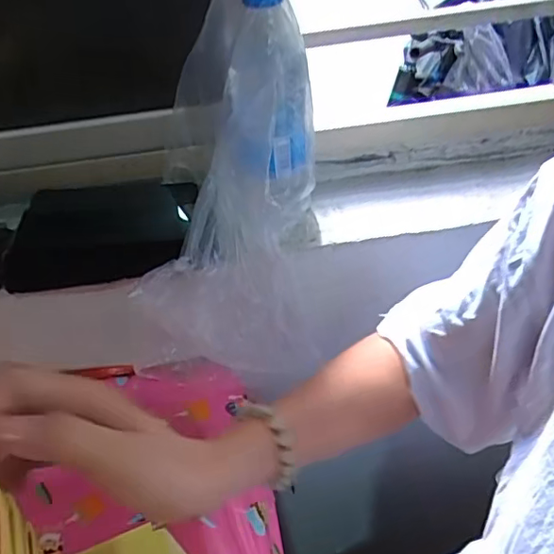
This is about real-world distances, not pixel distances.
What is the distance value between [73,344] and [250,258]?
21.5 centimetres

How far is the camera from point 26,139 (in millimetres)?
549

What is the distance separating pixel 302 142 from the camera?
486 millimetres

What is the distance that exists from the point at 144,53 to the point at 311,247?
28.5 cm

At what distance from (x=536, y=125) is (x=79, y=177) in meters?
0.473

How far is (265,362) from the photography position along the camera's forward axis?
0.564m

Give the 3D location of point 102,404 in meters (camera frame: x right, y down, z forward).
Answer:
(-0.087, 0.063, 0.275)

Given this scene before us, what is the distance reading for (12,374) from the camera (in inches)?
10.55

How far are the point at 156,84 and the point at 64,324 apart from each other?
0.330 meters

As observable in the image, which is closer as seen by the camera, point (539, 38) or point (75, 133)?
point (75, 133)

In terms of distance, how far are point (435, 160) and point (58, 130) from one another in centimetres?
38.8

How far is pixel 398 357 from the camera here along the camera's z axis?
417mm

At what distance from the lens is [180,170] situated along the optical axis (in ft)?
1.871

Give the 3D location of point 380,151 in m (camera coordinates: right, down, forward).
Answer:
(0.108, -0.130, 0.587)

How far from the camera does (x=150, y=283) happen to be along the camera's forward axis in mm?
480

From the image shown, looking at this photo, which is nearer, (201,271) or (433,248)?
(201,271)

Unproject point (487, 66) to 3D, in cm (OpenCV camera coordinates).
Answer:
(49.4, -49.4, 134.1)

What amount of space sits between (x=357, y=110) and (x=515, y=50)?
42.2cm

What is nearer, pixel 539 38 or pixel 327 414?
pixel 327 414

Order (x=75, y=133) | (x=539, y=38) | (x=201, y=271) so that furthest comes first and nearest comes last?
(x=539, y=38) > (x=75, y=133) > (x=201, y=271)

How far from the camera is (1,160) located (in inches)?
21.90

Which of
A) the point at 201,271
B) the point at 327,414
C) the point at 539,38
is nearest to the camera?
the point at 327,414

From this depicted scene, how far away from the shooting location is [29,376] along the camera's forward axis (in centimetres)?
27.1
